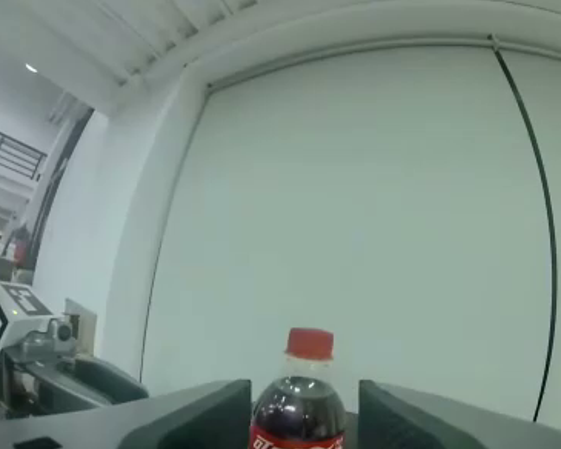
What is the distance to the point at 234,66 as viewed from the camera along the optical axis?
4.598ft

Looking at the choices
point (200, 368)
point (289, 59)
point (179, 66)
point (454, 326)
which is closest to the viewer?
point (454, 326)

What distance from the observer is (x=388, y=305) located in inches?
24.51

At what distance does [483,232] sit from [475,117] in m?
0.48

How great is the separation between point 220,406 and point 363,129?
39.40 inches

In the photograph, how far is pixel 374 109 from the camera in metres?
0.90

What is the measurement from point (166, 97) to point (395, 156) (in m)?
1.46

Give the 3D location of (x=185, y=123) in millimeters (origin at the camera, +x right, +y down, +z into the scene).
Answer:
(-597, -641, 1408)

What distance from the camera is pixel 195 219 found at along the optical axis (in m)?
1.15

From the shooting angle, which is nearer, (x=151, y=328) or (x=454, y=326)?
(x=454, y=326)

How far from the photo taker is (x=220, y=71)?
1.45 meters

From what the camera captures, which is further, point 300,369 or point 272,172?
point 272,172

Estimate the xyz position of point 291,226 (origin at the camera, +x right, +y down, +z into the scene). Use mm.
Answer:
(40, 8, 875)

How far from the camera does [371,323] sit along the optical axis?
2.050ft

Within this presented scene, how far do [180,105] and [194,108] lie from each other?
10.6 cm

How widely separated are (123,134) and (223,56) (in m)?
0.92

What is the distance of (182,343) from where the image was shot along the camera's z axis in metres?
0.93

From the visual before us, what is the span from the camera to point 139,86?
5.585ft

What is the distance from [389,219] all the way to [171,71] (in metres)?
1.86

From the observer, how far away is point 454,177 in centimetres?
66.4

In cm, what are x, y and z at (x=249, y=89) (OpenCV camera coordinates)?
(-19.3, -81.4, 135.0)

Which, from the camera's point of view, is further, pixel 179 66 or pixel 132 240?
pixel 179 66

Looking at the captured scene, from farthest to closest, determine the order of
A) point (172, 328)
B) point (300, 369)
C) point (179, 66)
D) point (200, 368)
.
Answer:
point (179, 66) > point (172, 328) > point (200, 368) > point (300, 369)
